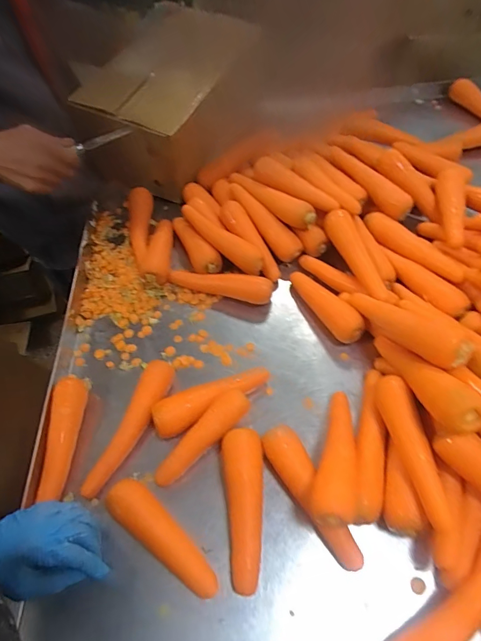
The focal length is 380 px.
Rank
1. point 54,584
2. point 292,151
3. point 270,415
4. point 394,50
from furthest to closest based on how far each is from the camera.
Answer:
point 394,50 → point 292,151 → point 270,415 → point 54,584

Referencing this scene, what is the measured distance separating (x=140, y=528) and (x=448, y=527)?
0.337m

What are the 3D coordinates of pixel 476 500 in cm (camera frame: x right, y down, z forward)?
(27.9, 21.2, 44.4)

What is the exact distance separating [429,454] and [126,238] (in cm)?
64.4

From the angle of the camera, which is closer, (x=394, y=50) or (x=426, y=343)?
(x=426, y=343)

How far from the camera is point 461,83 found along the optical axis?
3.119 ft

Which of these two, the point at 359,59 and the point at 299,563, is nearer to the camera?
the point at 299,563

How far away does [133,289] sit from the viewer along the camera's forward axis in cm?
67.5

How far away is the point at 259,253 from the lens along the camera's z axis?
2.100ft

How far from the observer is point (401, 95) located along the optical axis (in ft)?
3.271

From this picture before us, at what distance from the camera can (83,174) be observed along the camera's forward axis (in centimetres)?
76.0

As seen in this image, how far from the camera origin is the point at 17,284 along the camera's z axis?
1.360 metres

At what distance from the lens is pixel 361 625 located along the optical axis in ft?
1.336

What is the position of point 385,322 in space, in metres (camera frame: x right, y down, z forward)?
(0.213, 0.003, 0.552)

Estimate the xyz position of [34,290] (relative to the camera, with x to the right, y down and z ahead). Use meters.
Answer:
(-0.770, -0.112, 1.407)

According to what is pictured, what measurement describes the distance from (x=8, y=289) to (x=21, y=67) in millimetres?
942

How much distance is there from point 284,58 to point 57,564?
3.573 feet

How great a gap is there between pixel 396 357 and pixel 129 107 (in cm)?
65.1

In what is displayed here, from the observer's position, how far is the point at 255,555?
418mm

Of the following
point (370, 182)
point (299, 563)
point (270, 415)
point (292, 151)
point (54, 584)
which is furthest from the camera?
point (292, 151)

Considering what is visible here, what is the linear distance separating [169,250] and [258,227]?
0.181 m

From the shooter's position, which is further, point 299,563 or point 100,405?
point 100,405

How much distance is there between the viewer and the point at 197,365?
0.592 m
